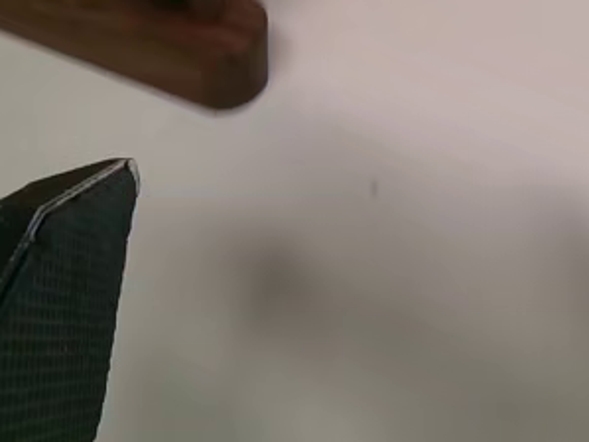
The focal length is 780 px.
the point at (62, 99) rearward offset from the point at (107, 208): 9.5 centimetres.
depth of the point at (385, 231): 16.4 centimetres.
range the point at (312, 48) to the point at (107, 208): 11.7 centimetres.
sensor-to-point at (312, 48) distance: 19.8 centimetres.
